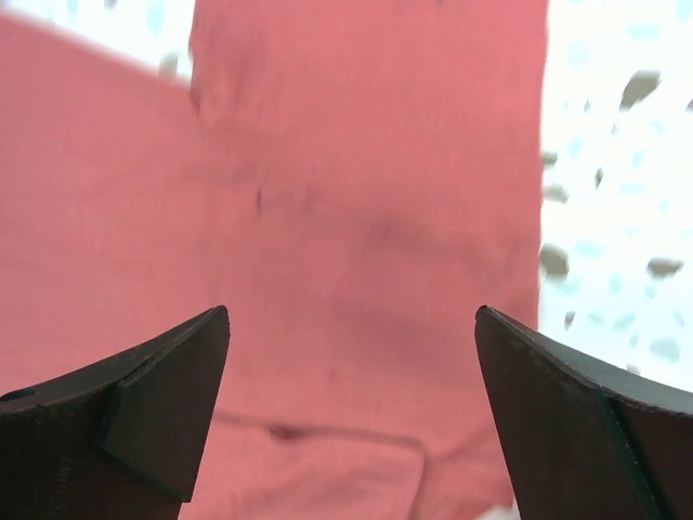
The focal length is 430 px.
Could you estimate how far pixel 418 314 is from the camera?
0.838 feet

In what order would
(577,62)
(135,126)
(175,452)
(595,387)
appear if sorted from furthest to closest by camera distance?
(135,126) > (577,62) > (175,452) > (595,387)

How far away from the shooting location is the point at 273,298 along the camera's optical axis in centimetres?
26.0

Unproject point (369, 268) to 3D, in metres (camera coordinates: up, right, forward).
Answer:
(-0.001, 0.009, 0.253)

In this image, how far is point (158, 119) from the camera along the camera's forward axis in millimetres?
247

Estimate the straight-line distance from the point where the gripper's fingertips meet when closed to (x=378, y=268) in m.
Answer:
0.106

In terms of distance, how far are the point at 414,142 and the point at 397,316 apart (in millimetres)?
102

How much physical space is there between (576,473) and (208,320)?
0.335 ft

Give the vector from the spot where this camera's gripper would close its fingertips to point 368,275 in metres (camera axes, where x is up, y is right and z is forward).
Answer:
(0.013, 0.009, 0.104)

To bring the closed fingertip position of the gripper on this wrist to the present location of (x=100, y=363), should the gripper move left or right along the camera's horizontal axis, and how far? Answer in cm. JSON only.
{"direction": "left", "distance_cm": 5.5}

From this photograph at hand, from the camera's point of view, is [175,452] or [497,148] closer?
[175,452]

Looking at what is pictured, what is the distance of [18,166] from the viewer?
258 mm

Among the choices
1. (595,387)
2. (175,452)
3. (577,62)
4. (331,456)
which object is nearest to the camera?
(595,387)

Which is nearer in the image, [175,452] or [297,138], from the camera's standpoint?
[175,452]

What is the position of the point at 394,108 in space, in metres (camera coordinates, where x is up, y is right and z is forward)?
(0.088, 0.022, 0.237)

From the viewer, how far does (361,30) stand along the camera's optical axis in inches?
9.13

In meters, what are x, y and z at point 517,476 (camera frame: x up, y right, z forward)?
(-0.055, 0.043, 0.112)

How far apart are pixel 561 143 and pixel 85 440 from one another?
249 millimetres

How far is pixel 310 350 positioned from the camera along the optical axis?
0.264 m

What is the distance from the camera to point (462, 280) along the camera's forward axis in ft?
0.821

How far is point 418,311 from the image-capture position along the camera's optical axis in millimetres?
255

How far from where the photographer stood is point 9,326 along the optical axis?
0.276 meters

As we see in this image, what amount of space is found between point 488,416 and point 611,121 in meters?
0.184

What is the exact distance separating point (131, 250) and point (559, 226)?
0.838 ft

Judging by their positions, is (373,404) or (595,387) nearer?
(595,387)

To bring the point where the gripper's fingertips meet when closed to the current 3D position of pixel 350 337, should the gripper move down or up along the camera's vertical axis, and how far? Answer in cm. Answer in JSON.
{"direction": "down", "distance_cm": 2.5}

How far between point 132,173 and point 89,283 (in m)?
0.076
